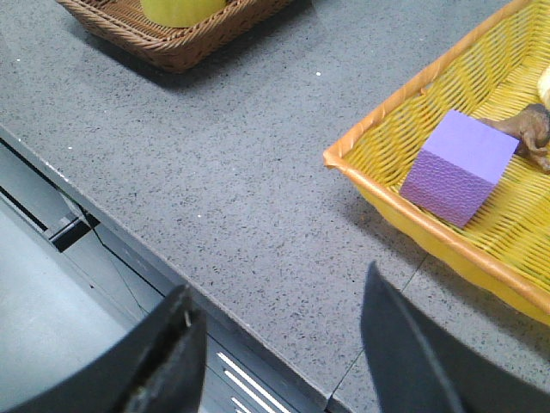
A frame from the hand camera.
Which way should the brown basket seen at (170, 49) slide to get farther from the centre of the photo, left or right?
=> left
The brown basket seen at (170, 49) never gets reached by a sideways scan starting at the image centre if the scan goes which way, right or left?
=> right
